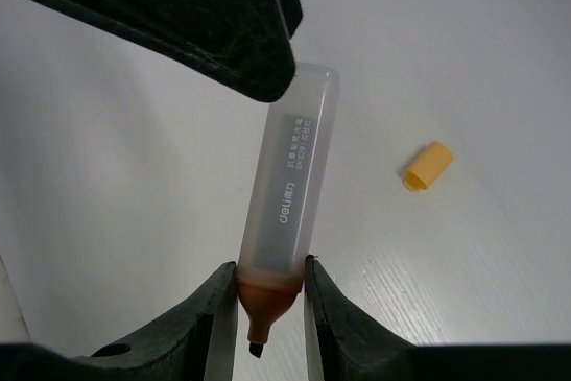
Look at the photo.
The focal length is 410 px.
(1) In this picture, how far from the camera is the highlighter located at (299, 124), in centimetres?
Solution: I'd say 14.4 centimetres.
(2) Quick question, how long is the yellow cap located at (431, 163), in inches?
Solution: 1.8 inches or so.
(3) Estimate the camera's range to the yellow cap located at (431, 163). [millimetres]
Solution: Around 340 millimetres.
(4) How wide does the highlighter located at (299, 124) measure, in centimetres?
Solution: It measures about 2.3 centimetres.
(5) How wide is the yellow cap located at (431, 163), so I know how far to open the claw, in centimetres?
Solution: Best guess: 2.3 centimetres.
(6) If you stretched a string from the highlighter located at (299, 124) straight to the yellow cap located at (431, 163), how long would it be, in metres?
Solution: Roughly 0.227 metres in a straight line.
